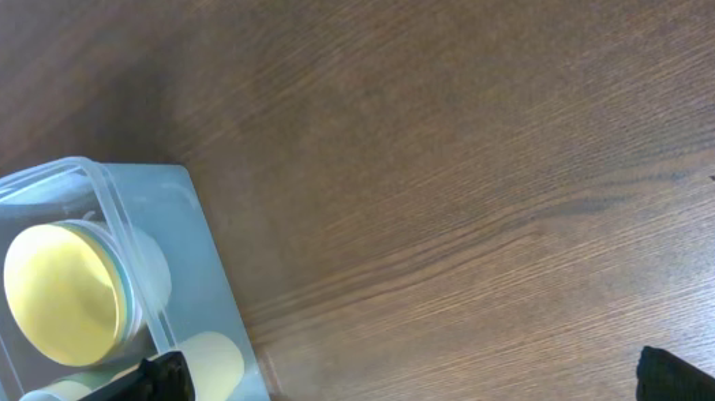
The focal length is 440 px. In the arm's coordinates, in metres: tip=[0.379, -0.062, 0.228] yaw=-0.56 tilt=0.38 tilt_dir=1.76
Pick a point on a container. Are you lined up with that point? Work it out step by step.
Container: pixel (133, 201)
Going straight down, the gripper lands at: (492, 215)
Offset right in the image ≈ -0.244 m
Offset up in the image ≈ 0.009 m
Image right, in the arm's axes = (cos(yaw), sin(yaw)) = (cos(-0.56), sin(-0.56)) = (0.847, -0.531)
Image up, in the arm's axes = (-sin(yaw), cos(yaw)) = (0.531, 0.847)
Move = offset right * image right + offset up * image up = -0.244 * (0.847, -0.531) + 0.009 * (0.531, 0.847) = (-0.202, 0.137) m
New position = tip + move = (0.379, -0.062) + (-0.202, 0.137) = (0.177, 0.075) m
Length of the move = sqrt((-0.202)^2 + 0.137^2) = 0.244 m
Lined up (within 0.02 m)? 0.244 >= 0.02, so no
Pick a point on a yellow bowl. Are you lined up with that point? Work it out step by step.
Yellow bowl: pixel (63, 285)
Going straight down, the gripper lands at: (492, 215)
Offset right in the image ≈ -0.335 m
Offset up in the image ≈ -0.065 m
Image right, in the arm's axes = (cos(yaw), sin(yaw)) = (cos(-0.56), sin(-0.56)) = (0.847, -0.531)
Image up, in the arm's axes = (-sin(yaw), cos(yaw)) = (0.531, 0.847)
Move = offset right * image right + offset up * image up = -0.335 * (0.847, -0.531) + (-0.065) * (0.531, 0.847) = (-0.318, 0.123) m
New position = tip + move = (0.379, -0.062) + (-0.318, 0.123) = (0.061, 0.061) m
Length of the move = sqrt((-0.318)^2 + 0.123^2) = 0.341 m
Lined up (within 0.02 m)? 0.341 >= 0.02, so no
